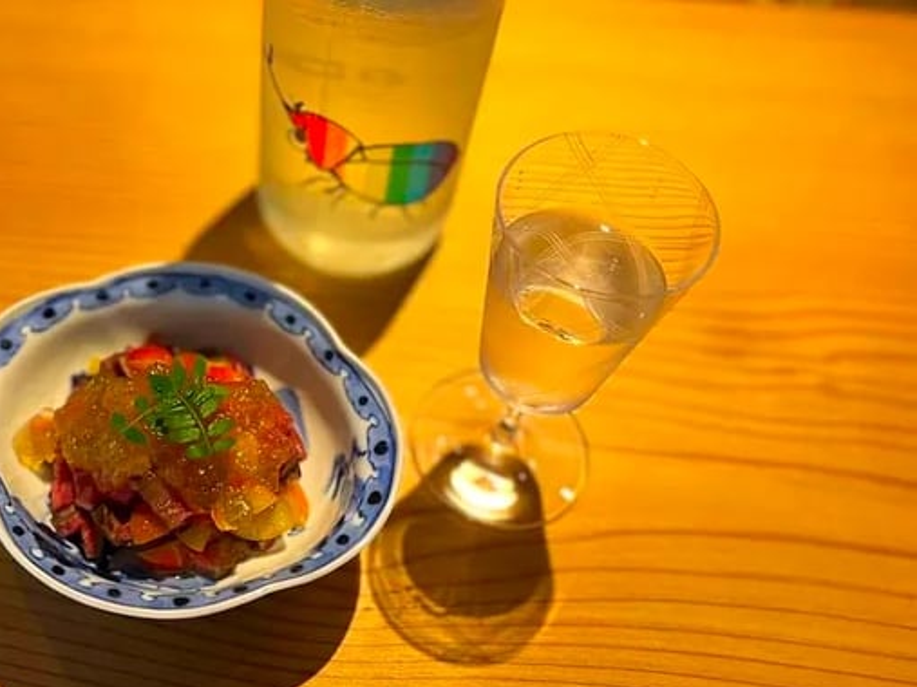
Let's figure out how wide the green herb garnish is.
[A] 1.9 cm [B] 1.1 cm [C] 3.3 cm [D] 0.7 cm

C

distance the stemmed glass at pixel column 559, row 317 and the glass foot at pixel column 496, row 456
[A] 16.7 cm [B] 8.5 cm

B

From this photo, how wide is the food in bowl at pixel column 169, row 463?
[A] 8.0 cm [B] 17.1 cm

A

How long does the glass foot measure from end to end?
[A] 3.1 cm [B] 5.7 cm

B

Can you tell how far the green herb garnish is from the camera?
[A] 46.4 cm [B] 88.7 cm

A

